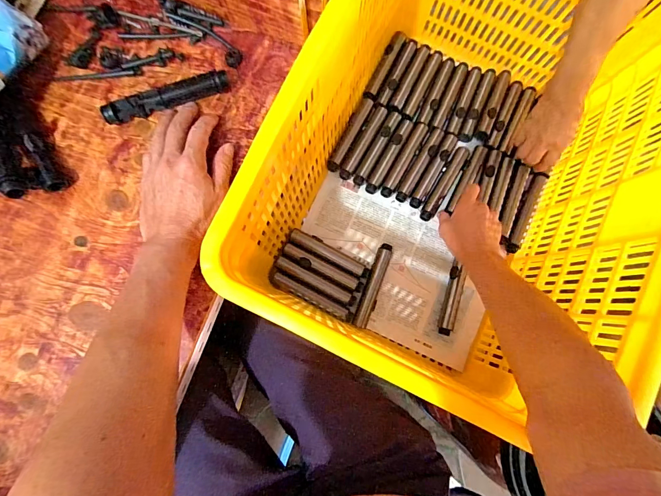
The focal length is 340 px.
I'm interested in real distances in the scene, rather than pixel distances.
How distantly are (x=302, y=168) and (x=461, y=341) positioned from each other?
1.299 feet

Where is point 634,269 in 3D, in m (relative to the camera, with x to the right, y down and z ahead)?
(0.331, 0.023, 0.371)

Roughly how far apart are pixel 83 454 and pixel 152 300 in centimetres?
12.0

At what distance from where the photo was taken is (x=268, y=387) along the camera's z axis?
0.52 meters

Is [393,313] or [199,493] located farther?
[393,313]

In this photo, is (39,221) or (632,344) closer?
(632,344)

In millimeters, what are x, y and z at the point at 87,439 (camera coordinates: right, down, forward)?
(-145, 115, 202)

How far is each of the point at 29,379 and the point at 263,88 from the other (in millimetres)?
416

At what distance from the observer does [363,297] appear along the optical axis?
0.58 meters

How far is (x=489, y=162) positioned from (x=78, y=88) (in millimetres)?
626

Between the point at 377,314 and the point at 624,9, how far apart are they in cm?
50.7

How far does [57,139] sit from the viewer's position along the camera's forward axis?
0.39 m

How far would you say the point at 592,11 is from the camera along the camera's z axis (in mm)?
422

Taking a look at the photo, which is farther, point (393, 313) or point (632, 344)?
point (393, 313)

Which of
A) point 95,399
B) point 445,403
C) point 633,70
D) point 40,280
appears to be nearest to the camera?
point 95,399

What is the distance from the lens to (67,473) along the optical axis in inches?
7.43

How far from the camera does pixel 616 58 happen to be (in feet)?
1.80

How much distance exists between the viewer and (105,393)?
0.734ft

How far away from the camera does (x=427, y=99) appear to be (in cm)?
63.3

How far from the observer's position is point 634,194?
0.42 m

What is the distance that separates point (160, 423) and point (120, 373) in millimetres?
45

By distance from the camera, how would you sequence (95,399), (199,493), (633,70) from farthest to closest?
(633,70) → (199,493) → (95,399)

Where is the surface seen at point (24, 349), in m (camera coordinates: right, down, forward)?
(-0.332, 0.111, 0.366)
